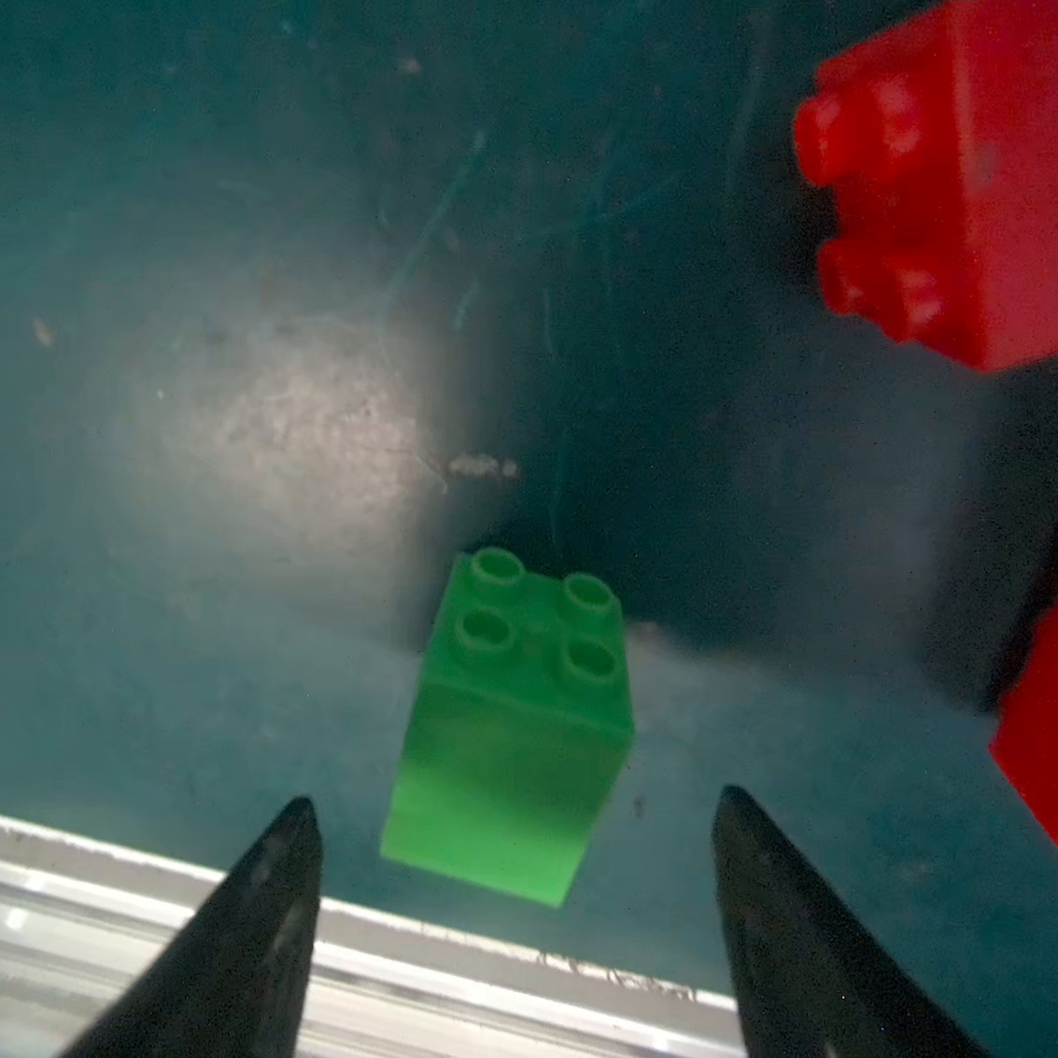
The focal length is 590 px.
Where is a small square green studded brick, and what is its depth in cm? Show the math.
Location: (520, 733)
Edges: (417, 696), (626, 756)
Size in pixels = sqrt((626 - 417)**2 + (756 - 696)**2) = 217 px
Physical size ~ 3.1 cm
Distance = focal length * physical size / size in pixels = 590 * 3.1 / 217 = 8.4 cm
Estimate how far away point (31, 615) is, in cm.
12.9
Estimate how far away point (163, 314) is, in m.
0.10
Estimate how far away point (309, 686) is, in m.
0.13
